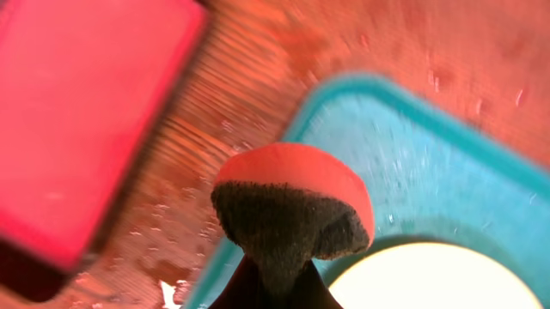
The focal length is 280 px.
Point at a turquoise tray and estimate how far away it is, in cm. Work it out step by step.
Location: (461, 194)
Endpoints: (405, 241), (471, 128)
Span in the image = √((471 − 405)² + (241 − 128)²) = 131 px
Real span ≈ 10.7 cm
Distance = focal length × real span ÷ span in the image = 280 × 10.7 ÷ 131 = 22.9 cm
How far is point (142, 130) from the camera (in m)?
0.233
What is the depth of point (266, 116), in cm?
23.5
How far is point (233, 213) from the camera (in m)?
0.070
